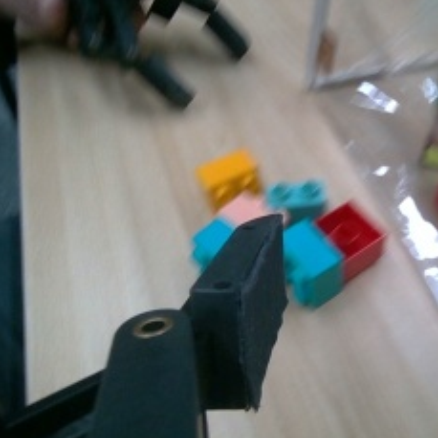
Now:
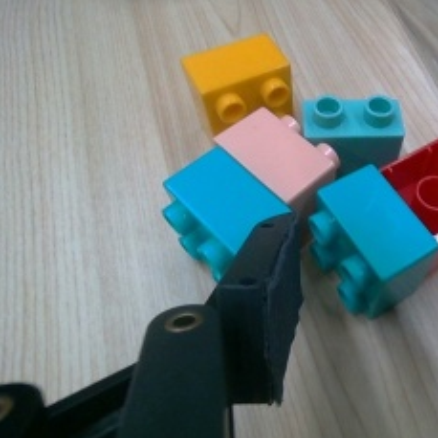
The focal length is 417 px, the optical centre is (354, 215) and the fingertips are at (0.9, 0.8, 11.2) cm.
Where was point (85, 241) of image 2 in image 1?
[140, 282]
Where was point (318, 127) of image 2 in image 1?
[276, 200]
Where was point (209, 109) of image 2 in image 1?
[212, 196]
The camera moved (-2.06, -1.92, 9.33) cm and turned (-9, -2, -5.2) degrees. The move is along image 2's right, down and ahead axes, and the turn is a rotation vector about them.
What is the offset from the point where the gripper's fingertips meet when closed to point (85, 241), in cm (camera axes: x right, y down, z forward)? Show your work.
In image 1: (140, 282)
Lens distortion: small
Without the rotation = (140, 282) rotated by (9, 2, 5.2) degrees = (158, 197)
Disparity in x = 158 - 85 = 73 px
Pixels from centre = 158 - 354 = -196 px
Depth = (focal length * move right - pixels from centre * move ahead) / disparity = (417 * (-2.06) - (-196) * 9.33) / 73 = (-859.02 - (-1828.68)) / 73 = 969.66 / 73 = 13.3 cm
Right of the camera = (x - centre x) * depth / focal length = (85 - 354) * 13.3 / 417 = -8.6 cm
Down from the camera = (y - centre y) * depth / focal length = (241 - 215) * 13.3 / 417 = 0.8 cm
Offset = (right, down, depth) - fingertips = (-8.6, 0.8, 13.3) - (0.9, 0.8, 11.2) = (-9.5, 0.0, 2.1) cm
Is that point where the fingertips would close? no
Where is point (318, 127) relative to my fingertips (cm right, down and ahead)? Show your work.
In image 1: (276, 200)
Lens distortion: small
Without the rotation = (276, 200) rotated by (9, 2, 5.2) degrees = (294, 127)
Disparity in x = 294 - 318 = -24 px
Pixels from centre = 294 - 354 = -60 px
Depth = (focal length * move right - pixels from centre * move ahead) / disparity = (417 * (-2.06) - (-60) * 9.33) / (-24) = (-859.02 - (-559.8)) / (-24) = -299.22 / (-24) = 12.5 cm
Right of the camera = (x - centre x) * depth / focal length = (318 - 354) * 12.5 / 417 = -1.1 cm
Down from the camera = (y - centre y) * depth / focal length = (127 - 215) * 12.5 / 417 = -2.6 cm
Offset = (right, down, depth) - fingertips = (-1.1, -2.6, 12.5) - (0.9, 0.8, 11.2) = (-2.0, -3.4, 1.3) cm
Is that point where the fingertips would close? no
